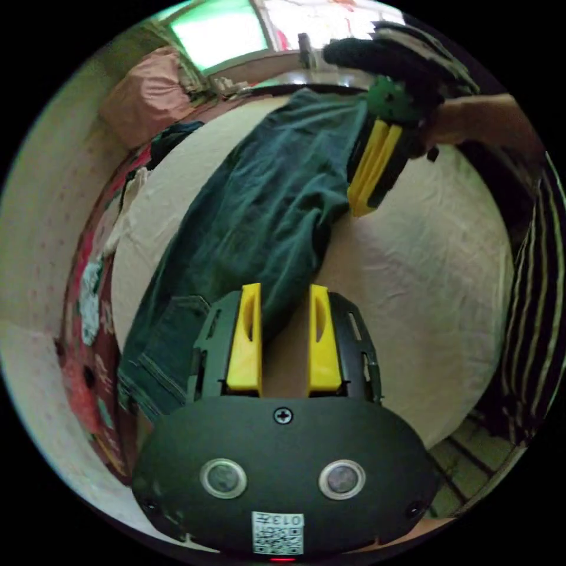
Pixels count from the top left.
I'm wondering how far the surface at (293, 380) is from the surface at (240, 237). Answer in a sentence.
I'd say 0.242 meters.
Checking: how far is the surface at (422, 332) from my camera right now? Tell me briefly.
Close to 0.202 meters.
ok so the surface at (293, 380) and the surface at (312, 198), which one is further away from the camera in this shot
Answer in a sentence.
The surface at (312, 198) is the more distant one.
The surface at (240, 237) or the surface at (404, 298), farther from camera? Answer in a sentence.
I think the surface at (240, 237).
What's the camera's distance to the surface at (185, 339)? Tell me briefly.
Depth: 0.246 meters.
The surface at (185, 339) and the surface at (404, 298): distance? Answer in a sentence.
I'd say 0.365 meters.
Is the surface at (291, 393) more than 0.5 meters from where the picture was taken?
No.
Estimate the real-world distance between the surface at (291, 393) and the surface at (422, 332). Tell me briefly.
Roughly 0.226 meters in a straight line.
